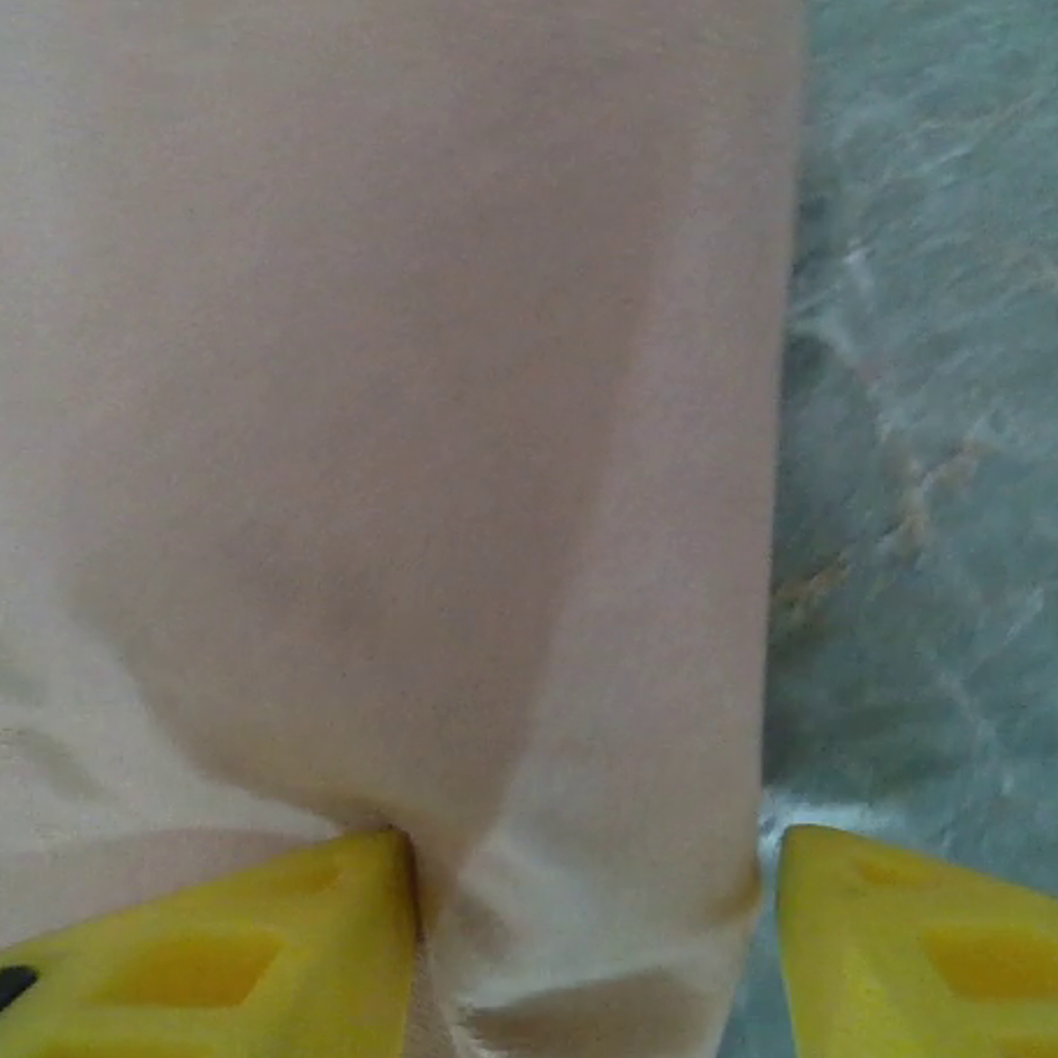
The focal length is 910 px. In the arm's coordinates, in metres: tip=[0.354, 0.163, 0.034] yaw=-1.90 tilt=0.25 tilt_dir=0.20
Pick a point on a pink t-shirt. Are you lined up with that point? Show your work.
Pink t-shirt: at (309, 393)
Going straight down, the gripper lands at: (607, 832)
Error right in the picture ≈ -0.033 m
Error up in the picture ≈ 0.047 m
Picture right, in the arm's axes = (cos(yaw), sin(yaw)) = (cos(-1.90), sin(-1.90)) = (-0.323, -0.946)
Picture up, in the arm's axes = (-sin(yaw), cos(yaw)) = (0.946, -0.323)
Move = error right × picture right + error up × picture up = -0.033 × (-0.323, -0.946) + 0.047 × (0.946, -0.323) = (0.055, 0.016) m
Goal = tip + move = (0.354, 0.163) + (0.055, 0.016) = (0.409, 0.179) m
Length of the move = √(0.055² + 0.016²) = 0.057 m
Lined up (within 0.02 m)? 0.057 ≥ 0.02, so no
